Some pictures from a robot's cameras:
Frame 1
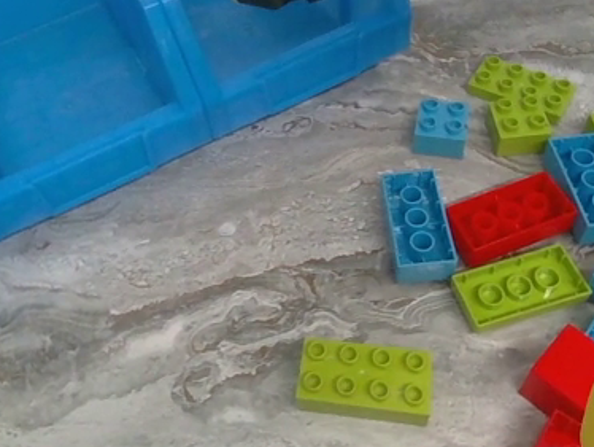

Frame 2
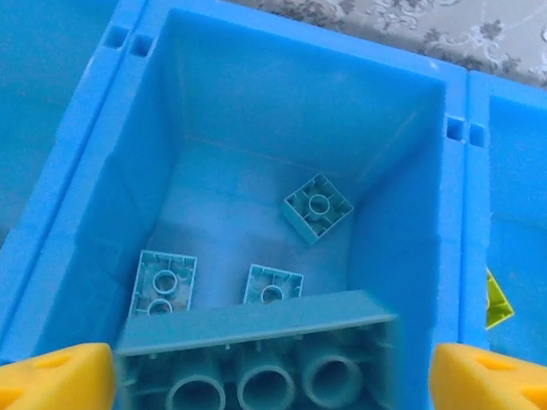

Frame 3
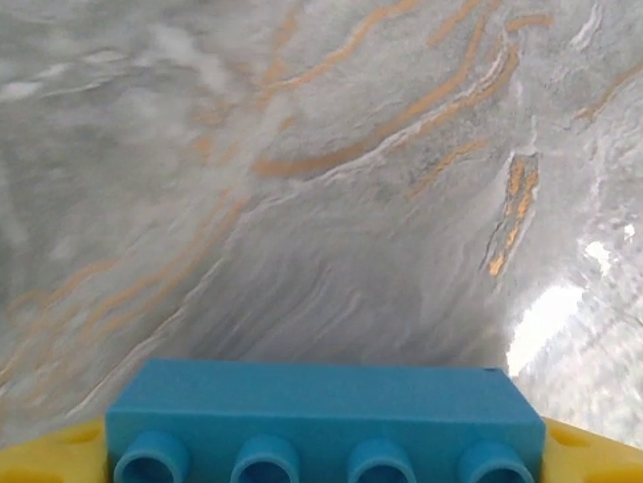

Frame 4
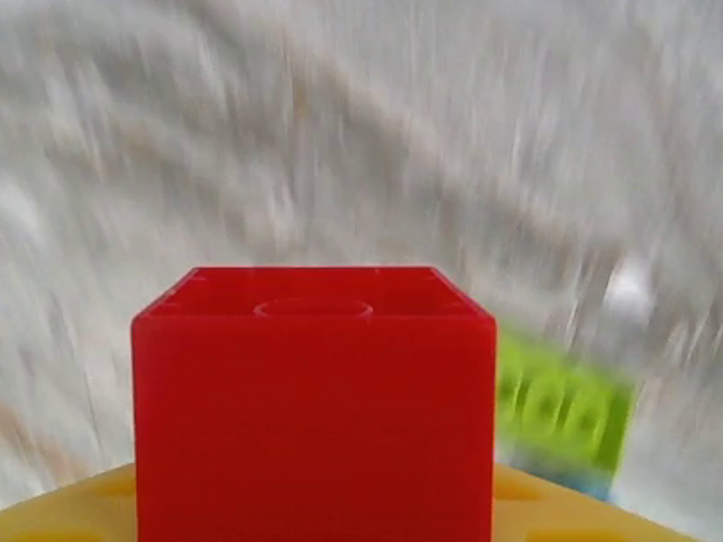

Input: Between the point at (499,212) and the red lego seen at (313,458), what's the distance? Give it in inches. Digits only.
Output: 7.3
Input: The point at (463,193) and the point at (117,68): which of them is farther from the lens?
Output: point at (463,193)
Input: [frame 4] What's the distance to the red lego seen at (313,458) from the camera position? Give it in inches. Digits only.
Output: 2.4
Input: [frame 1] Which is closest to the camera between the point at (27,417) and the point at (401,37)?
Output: point at (27,417)
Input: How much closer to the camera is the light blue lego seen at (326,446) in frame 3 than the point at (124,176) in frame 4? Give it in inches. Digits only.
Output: 4.5
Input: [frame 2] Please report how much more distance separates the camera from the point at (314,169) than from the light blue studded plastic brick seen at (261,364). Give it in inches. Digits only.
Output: 7.3
